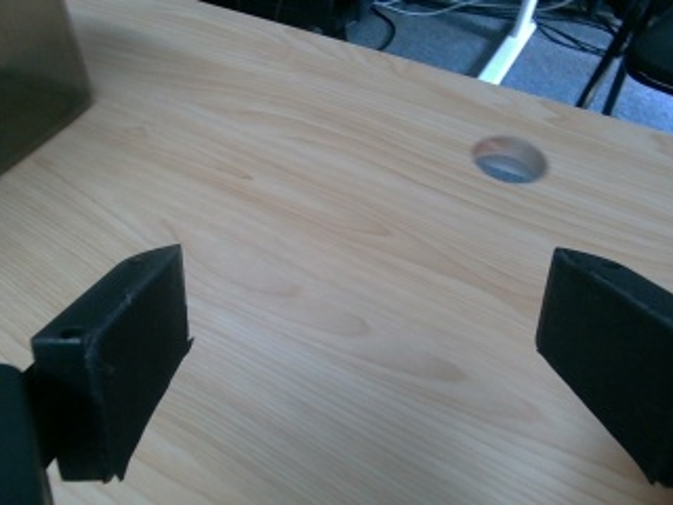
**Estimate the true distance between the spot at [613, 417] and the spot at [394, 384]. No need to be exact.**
14 cm

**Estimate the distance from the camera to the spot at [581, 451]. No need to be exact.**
20 cm

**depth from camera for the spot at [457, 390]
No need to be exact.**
21 cm

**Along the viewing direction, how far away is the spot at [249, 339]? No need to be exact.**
23 cm

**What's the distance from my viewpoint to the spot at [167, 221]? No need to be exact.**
27 cm

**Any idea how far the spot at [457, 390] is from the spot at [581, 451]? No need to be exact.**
5 cm

